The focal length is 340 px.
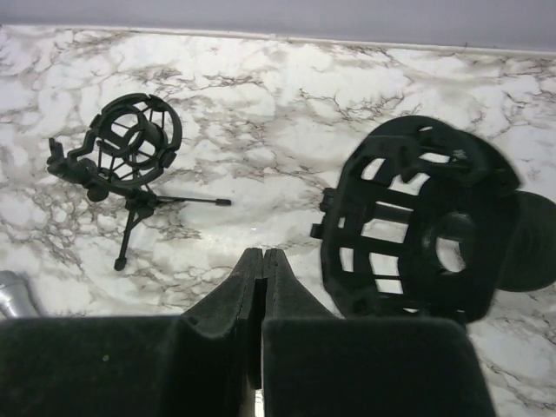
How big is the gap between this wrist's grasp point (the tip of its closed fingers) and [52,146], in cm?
30.9

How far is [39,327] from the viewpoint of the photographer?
0.03m

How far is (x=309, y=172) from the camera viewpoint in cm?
47.9

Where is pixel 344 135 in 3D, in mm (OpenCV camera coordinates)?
(90, -106, 479)

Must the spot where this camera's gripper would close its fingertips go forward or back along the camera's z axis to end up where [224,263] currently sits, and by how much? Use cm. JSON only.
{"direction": "forward", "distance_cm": 33.0}

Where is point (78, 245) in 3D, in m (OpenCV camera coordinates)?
(-0.321, 0.056, 0.538)

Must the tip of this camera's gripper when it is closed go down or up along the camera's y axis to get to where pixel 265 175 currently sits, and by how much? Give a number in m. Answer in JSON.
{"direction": "up", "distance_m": 0.069}

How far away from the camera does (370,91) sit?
1.586 ft

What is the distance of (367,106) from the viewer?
18.91 inches

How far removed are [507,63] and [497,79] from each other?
2.6cm

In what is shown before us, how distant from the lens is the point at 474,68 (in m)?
0.46

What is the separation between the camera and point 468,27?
0.44 m

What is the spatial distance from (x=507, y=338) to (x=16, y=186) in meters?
0.77

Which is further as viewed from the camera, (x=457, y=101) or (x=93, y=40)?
(x=93, y=40)

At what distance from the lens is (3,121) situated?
2.061 ft

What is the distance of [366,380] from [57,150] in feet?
1.29

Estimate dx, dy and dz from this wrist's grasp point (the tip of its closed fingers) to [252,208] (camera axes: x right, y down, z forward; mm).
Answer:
(-34, -22, 338)

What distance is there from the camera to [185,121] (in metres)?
0.54

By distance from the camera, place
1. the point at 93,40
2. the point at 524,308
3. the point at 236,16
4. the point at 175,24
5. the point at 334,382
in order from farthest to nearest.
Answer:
the point at 93,40, the point at 175,24, the point at 236,16, the point at 524,308, the point at 334,382

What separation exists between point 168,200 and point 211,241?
9.7 cm

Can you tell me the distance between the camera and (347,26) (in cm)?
49.3

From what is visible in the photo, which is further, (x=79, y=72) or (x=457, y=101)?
(x=79, y=72)

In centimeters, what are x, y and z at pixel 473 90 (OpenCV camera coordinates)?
(25.8, -16.0, 45.2)

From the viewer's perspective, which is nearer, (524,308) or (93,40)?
(524,308)

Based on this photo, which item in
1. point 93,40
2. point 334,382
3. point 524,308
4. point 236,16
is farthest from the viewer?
point 93,40

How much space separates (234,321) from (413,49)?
1.713ft

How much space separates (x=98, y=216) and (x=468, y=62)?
59.2cm
